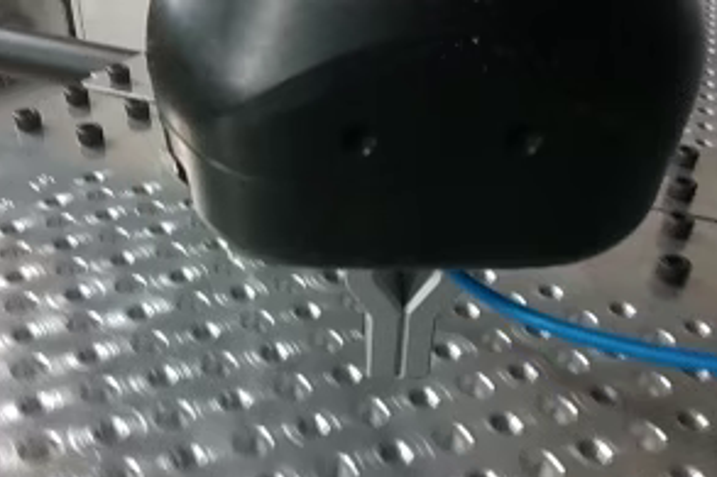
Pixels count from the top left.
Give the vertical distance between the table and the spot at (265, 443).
0 mm
